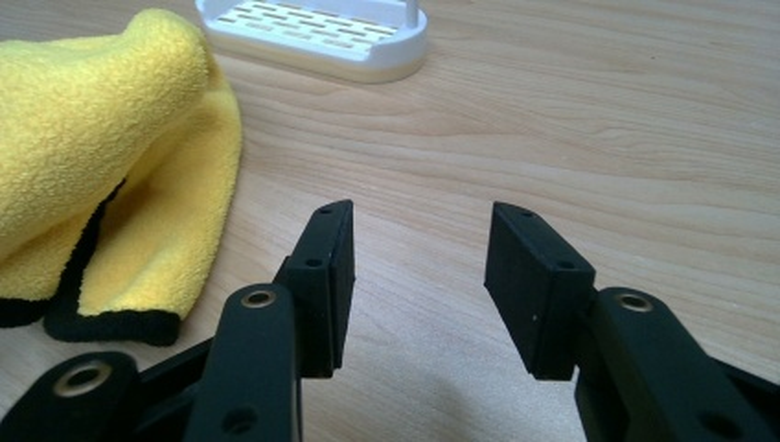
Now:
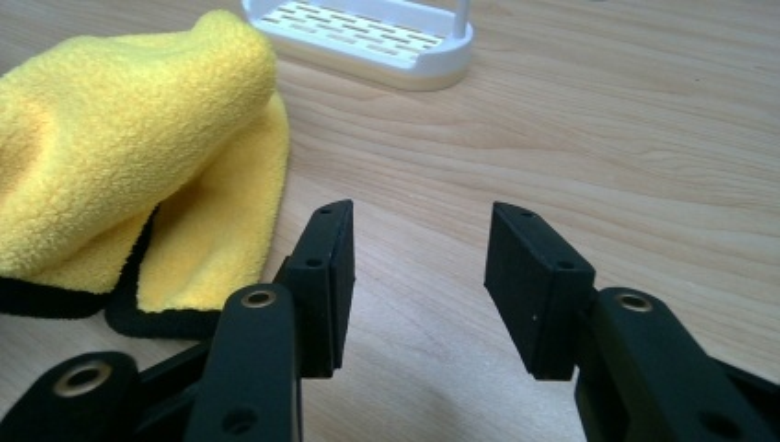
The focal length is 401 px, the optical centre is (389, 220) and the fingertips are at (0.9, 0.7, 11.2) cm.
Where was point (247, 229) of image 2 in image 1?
[194, 228]
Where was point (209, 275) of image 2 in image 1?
[151, 276]
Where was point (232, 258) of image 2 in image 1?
[176, 258]
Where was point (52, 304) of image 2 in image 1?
out of view
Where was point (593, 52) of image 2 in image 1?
[550, 36]
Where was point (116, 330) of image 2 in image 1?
[52, 336]
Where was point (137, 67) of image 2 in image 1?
[56, 67]
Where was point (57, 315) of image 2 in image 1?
out of view
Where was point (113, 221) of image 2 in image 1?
[41, 226]
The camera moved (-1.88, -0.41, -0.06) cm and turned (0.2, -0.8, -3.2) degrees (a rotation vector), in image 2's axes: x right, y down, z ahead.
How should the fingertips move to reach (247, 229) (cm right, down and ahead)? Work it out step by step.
In image 1: (194, 228)
Lens distortion: small
Without the rotation = (194, 228) rotated by (-0.2, 0.8, 3.2) degrees = (201, 219)
Disparity in x = 201 - 247 = -46 px
Pixels from centre = 201 - 389 = -188 px
Depth = (focal length · move right - pixels from centre · move ahead) / disparity = (401 · (-1.88) - (-188) · (-0.06)) / (-46) = (-753.88 - 11.28) / (-46) = -765.16 / (-46) = 16.6 cm
Right of the camera = (x - centre x) · depth / focal length = (247 - 389) · 16.6 / 401 = -5.9 cm
Down from the camera = (y - centre y) · depth / focal length = (229 - 220) · 16.6 / 401 = 0.4 cm
From the fingertips = (right, down, depth) - fingertips = (-5.9, 0.4, 16.6) - (0.9, 0.7, 11.2) = (-6.8, -0.3, 5.4) cm
Is that point where the fingertips would close? no
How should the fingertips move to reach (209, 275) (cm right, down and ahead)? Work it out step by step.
In image 1: (151, 276)
Lens distortion: small
Without the rotation = (151, 276) rotated by (-0.2, 0.8, 3.2) degrees = (156, 264)
Disparity in x = 156 - 209 = -53 px
Pixels from centre = 156 - 389 = -233 px
Depth = (focal length · move right - pixels from centre · move ahead) / disparity = (401 · (-1.88) - (-233) · (-0.06)) / (-53) = (-753.88 - 13.98) / (-53) = -767.86 / (-53) = 14.5 cm
Right of the camera = (x - centre x) · depth / focal length = (209 - 389) · 14.5 / 401 = -6.5 cm
Down from the camera = (y - centre y) · depth / focal length = (275 - 220) · 14.5 / 401 = 2.0 cm
From the fingertips = (right, down, depth) - fingertips = (-6.5, 2.0, 14.5) - (0.9, 0.7, 11.2) = (-7.4, 1.3, 3.3) cm
Is that point where the fingertips would close? no
